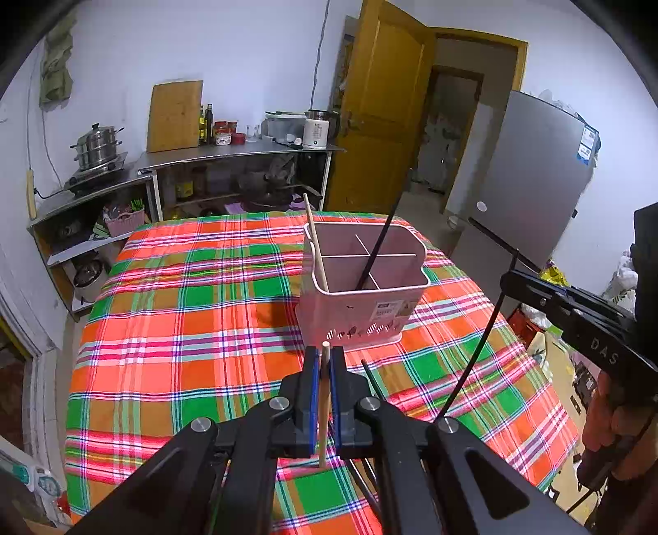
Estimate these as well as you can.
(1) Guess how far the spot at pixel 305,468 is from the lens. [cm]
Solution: roughly 21.3 cm
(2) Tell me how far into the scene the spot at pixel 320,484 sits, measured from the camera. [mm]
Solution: roughly 201 mm
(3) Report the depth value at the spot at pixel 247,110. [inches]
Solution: roughly 50.9 in
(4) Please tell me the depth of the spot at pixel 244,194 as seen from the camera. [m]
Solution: roughly 1.506 m
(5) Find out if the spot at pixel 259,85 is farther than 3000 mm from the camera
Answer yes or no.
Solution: no
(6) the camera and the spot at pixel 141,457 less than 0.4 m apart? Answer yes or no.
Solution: yes
